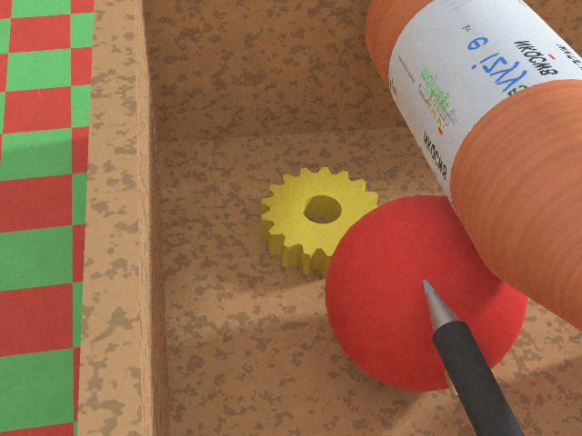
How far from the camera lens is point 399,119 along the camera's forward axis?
418mm

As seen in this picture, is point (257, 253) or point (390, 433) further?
point (257, 253)

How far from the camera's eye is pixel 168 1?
0.35m

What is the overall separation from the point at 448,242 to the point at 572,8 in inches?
6.43

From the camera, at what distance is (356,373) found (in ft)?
1.07

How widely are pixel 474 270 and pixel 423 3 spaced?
0.10 m

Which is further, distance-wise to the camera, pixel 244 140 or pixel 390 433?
pixel 244 140

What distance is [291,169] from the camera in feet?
1.31

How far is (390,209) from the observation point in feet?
0.97

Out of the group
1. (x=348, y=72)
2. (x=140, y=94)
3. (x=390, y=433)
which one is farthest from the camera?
(x=348, y=72)

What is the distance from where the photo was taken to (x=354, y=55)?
386mm

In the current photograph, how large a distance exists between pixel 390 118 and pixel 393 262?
153 millimetres

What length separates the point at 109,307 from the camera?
0.650 feet

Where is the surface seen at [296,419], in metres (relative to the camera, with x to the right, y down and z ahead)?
(0.002, 0.073, 0.311)

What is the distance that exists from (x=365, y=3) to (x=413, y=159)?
8.0 cm

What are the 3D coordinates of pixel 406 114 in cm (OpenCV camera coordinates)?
(4.1, -3.7, 30.7)

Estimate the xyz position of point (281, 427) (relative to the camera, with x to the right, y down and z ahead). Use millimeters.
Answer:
(-3, 75, 309)

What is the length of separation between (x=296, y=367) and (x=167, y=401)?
0.169 ft

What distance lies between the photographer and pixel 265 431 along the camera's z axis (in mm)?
308

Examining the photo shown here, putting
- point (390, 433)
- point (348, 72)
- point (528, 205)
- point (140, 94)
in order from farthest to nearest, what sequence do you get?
point (348, 72), point (390, 433), point (140, 94), point (528, 205)

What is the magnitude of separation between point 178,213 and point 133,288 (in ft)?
0.58

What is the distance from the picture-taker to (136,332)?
0.635ft

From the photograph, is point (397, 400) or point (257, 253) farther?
point (257, 253)
